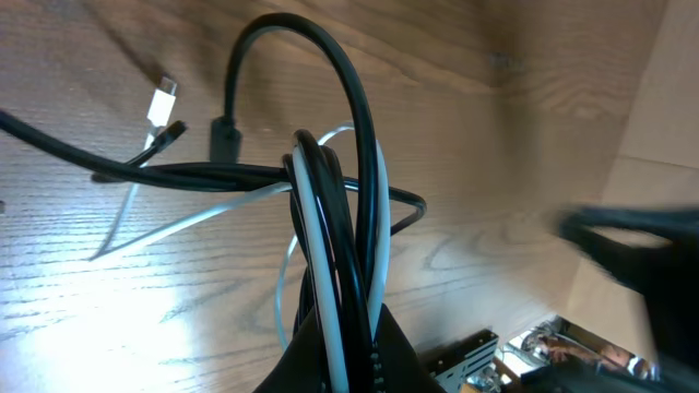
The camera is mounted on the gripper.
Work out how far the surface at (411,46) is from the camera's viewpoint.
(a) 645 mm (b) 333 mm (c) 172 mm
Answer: b
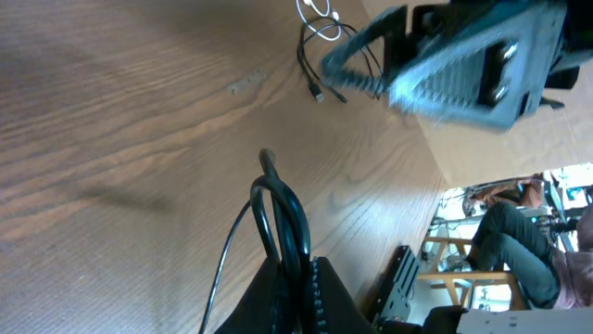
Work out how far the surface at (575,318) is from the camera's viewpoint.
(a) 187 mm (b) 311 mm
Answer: b
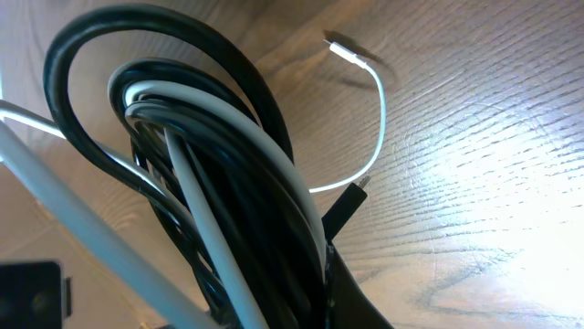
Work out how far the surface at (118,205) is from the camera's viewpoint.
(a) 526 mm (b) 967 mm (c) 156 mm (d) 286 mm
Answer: a
